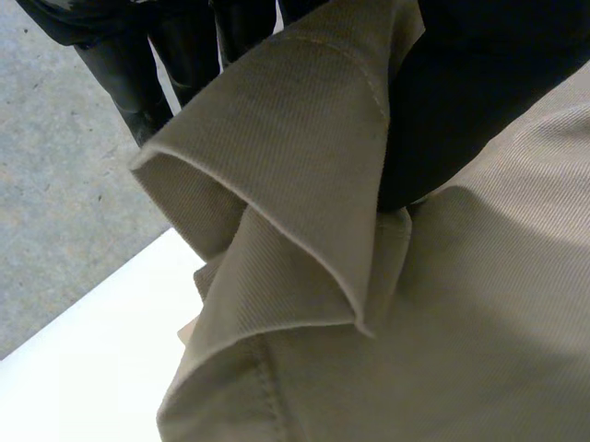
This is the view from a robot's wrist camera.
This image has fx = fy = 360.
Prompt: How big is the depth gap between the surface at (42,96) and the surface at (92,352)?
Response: 8.1 cm.

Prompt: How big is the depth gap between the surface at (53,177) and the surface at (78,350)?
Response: 8.6 cm.

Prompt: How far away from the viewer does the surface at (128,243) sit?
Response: 56.1 cm.

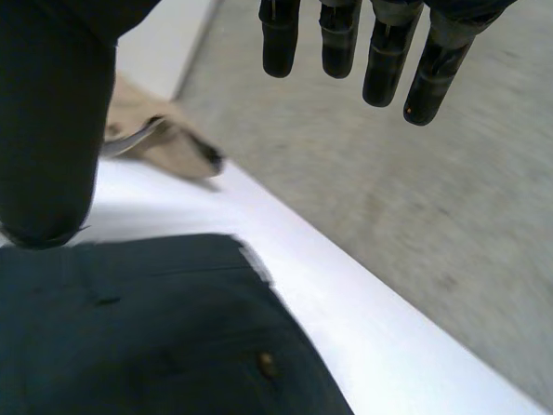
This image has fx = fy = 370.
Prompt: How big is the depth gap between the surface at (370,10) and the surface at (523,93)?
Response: 12.1 cm.

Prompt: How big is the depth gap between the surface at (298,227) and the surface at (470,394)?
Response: 22.1 cm.

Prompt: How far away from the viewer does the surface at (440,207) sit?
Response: 63.6 cm.

